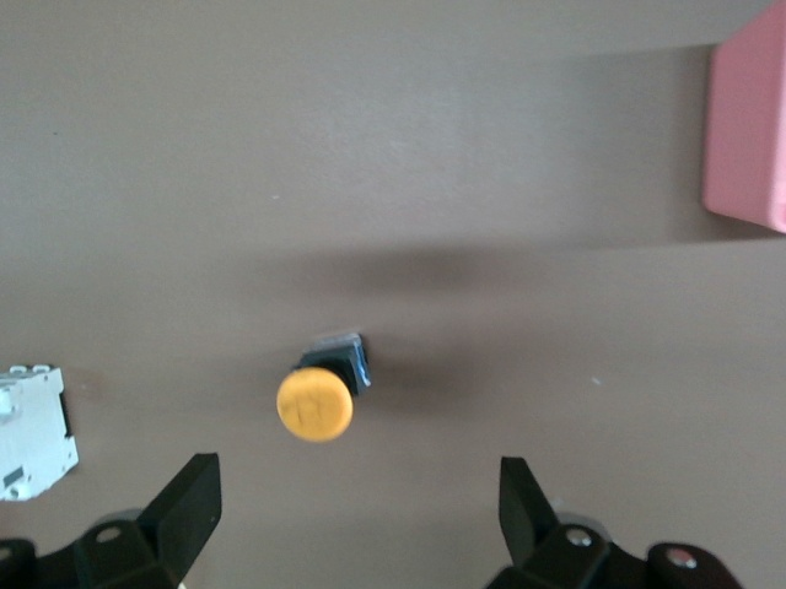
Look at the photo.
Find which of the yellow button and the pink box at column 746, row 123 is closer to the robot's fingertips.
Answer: yellow button
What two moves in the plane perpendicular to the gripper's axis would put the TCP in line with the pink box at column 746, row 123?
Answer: right by 18.9 cm; up by 13.8 cm
